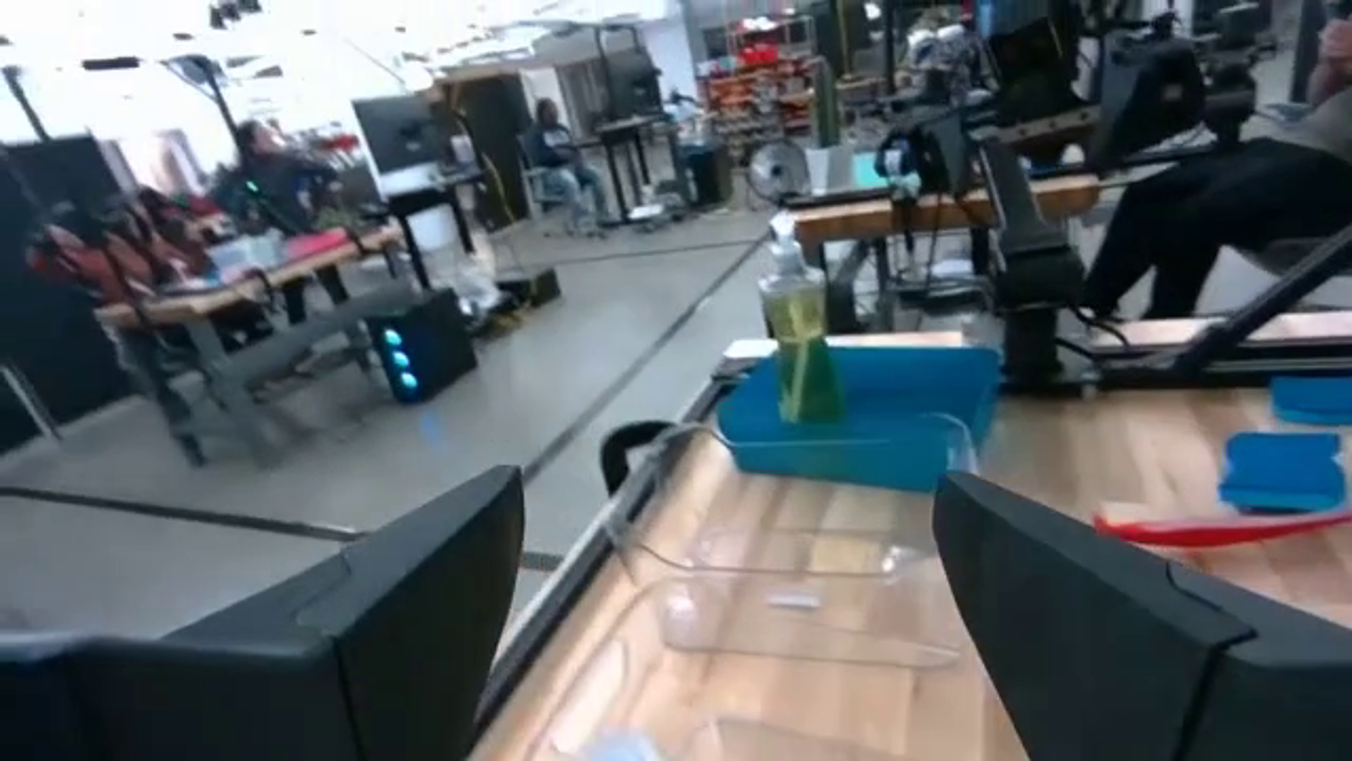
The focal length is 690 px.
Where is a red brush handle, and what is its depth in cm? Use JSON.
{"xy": [1190, 531], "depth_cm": 52.0}
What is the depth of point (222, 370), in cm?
341.4
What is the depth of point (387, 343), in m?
3.886
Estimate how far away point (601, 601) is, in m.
0.606
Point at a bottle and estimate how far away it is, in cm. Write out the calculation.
Pixel: (795, 284)
Edge pixels: (768, 323), (824, 315)
Size in the image = √((824 − 768)² + (323 − 315)²) = 57 px
True size ≈ 5.6 cm
Distance from the camera = focal length × true size ÷ size in the image = 690 × 5.6 ÷ 57 = 67.8 cm
